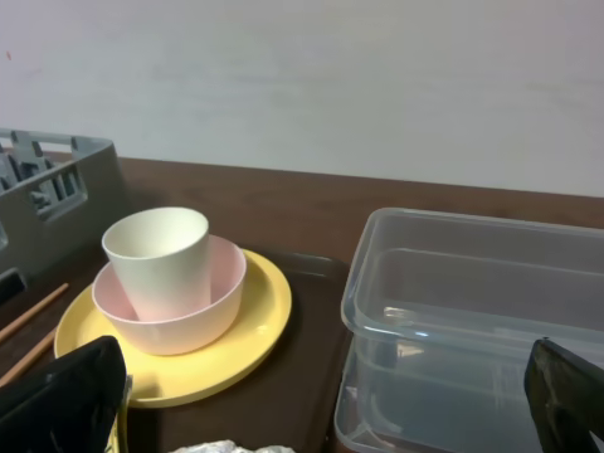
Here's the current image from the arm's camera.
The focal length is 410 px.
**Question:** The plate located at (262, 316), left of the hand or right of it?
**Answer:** Confirmed: left.

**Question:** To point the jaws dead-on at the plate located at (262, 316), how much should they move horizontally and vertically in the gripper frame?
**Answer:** Go 5.0 cm to the left and 14.2 cm down.

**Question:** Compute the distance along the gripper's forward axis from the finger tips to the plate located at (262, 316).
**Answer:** It's 20.9 cm.

